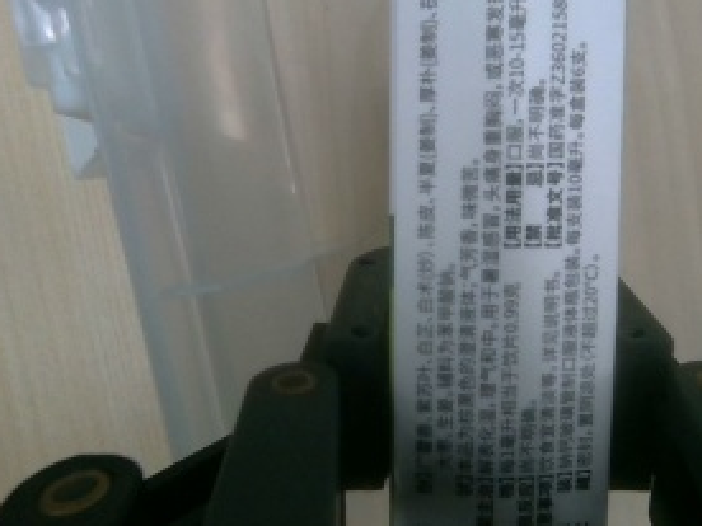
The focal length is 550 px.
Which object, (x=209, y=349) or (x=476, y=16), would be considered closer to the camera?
(x=476, y=16)

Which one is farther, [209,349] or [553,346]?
[209,349]

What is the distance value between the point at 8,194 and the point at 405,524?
0.181m

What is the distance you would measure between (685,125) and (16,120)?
220 mm

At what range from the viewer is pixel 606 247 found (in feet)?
0.214

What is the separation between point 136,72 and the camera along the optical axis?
0.187 metres

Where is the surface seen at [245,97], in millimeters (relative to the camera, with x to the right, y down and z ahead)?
(-34, -54, 184)

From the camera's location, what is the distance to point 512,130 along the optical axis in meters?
0.063

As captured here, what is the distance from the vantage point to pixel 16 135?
19.3 centimetres

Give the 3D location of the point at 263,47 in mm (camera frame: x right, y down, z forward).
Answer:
(-28, -70, 181)

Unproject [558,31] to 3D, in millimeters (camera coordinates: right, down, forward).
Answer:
(24, -27, 61)

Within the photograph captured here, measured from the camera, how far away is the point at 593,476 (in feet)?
0.226

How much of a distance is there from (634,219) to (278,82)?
127mm

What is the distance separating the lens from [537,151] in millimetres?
63

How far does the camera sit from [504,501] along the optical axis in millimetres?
69

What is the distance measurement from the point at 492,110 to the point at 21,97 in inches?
7.11

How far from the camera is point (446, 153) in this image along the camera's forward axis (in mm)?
64

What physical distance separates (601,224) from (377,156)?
0.404ft

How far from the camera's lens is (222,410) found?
200 millimetres

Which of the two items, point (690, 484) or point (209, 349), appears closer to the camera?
point (690, 484)
